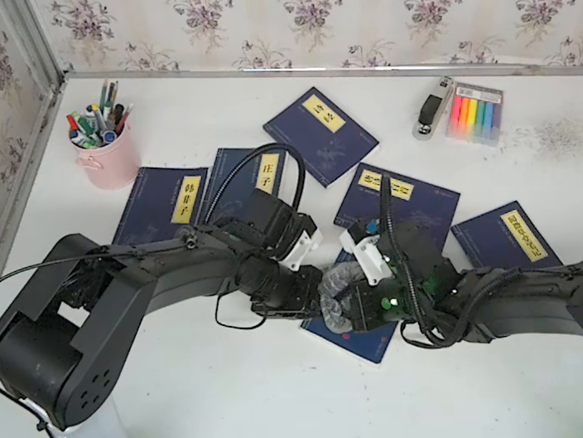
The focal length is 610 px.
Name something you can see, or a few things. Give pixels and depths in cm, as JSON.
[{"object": "grey black stapler", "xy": [431, 116], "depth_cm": 111.3}, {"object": "clear box of highlighters", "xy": [475, 113], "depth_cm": 115.8}]
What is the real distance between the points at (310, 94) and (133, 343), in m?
0.72
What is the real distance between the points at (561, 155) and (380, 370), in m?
0.53
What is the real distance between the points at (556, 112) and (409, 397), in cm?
62.6
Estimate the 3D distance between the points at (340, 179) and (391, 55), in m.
0.33
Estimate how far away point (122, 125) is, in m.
1.00
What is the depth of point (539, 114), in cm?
117.7
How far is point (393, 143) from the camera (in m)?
1.12
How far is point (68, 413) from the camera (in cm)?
45.7
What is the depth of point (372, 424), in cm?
81.7
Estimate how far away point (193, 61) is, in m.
1.25
